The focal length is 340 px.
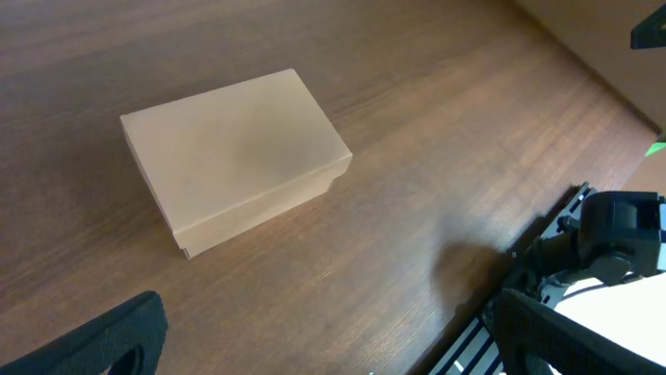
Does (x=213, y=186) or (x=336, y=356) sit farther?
(x=336, y=356)

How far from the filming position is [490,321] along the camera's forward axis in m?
0.411

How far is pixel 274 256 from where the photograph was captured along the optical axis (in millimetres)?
405

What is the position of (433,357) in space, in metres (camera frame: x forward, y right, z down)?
(0.400, 0.118, 0.202)

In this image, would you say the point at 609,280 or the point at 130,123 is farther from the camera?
the point at 609,280

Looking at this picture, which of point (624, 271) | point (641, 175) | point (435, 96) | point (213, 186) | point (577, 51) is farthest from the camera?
point (577, 51)

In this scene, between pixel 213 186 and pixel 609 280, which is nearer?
pixel 213 186

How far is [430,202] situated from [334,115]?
196mm

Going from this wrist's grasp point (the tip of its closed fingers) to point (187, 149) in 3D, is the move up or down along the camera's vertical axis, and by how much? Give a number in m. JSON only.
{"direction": "up", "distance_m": 0.071}

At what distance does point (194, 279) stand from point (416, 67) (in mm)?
512

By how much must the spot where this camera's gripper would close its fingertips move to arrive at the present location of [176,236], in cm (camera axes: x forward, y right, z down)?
(20.1, -13.8, 0.9)

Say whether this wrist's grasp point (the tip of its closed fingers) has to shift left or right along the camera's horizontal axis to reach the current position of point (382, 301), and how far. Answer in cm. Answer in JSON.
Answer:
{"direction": "right", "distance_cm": 6.0}

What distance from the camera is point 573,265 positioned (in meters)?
0.412

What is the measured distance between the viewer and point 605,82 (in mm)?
772

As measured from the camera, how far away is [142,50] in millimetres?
487

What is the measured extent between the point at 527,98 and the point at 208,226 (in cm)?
64.9

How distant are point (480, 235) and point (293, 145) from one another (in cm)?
31.2

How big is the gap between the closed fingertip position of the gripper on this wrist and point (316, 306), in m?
0.314

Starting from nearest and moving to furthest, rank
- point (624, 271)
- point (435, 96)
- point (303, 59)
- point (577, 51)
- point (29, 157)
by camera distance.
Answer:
point (624, 271) < point (29, 157) < point (303, 59) < point (435, 96) < point (577, 51)

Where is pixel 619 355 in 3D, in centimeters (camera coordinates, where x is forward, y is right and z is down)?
(6.0, 5.1, 3.0)

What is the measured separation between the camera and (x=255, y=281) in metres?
0.386

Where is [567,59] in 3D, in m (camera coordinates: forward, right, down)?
(0.773, 0.540, -0.296)

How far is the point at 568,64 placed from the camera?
2.509 feet

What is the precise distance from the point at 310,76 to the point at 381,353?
41.3 centimetres

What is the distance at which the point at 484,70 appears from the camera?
0.673 m

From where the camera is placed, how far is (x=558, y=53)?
0.773 metres

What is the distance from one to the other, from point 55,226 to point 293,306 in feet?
0.892
